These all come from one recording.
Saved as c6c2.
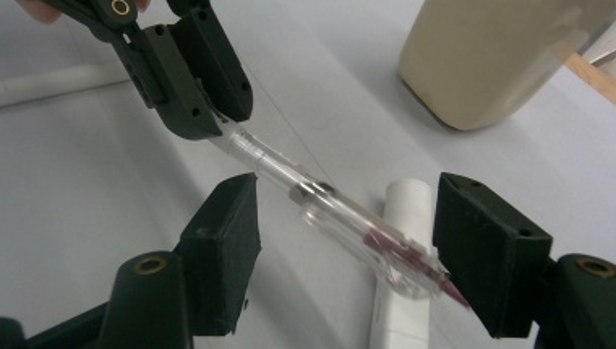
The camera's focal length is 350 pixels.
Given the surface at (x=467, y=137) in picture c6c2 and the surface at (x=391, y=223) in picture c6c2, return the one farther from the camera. The surface at (x=467, y=137) in picture c6c2.
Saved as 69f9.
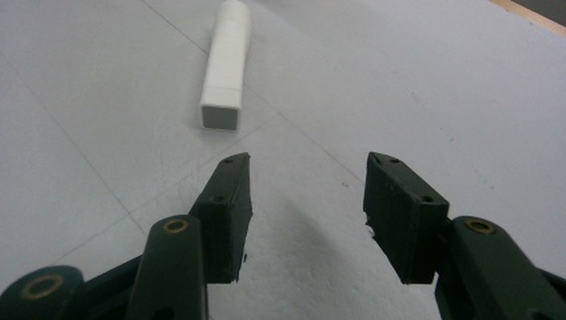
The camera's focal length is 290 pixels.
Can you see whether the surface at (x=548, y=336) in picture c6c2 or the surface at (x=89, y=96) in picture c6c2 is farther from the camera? The surface at (x=89, y=96) in picture c6c2.
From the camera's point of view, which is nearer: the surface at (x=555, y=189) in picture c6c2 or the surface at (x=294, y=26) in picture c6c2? The surface at (x=555, y=189) in picture c6c2.
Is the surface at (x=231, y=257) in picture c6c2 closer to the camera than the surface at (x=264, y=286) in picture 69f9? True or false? True.
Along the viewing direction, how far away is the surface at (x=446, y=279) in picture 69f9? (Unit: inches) Approx. 2.6 inches.
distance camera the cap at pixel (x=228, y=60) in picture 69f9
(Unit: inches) Approx. 6.1 inches.
